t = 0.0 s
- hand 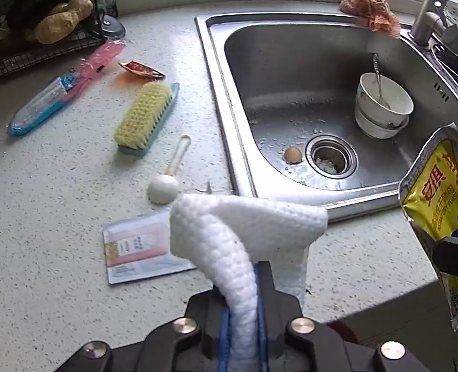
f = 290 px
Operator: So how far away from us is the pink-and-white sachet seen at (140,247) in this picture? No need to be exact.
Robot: 24 cm
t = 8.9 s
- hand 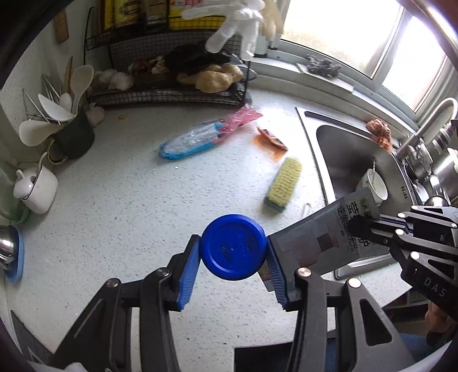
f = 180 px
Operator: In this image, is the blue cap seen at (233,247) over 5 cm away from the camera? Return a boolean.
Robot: True
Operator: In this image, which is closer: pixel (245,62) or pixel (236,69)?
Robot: Pixel (236,69)
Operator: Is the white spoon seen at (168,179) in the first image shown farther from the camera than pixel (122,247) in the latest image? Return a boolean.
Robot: True
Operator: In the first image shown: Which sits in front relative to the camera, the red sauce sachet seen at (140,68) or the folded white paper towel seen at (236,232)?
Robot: The folded white paper towel
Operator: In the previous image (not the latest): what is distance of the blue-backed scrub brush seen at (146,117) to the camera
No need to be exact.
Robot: 29 cm
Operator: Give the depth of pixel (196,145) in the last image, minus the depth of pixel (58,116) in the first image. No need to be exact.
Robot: -5 cm
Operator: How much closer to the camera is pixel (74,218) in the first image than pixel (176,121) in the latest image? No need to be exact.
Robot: 6 cm
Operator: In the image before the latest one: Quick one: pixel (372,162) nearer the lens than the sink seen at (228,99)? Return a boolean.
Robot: False
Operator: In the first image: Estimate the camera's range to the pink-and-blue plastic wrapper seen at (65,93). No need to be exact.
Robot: 33 cm
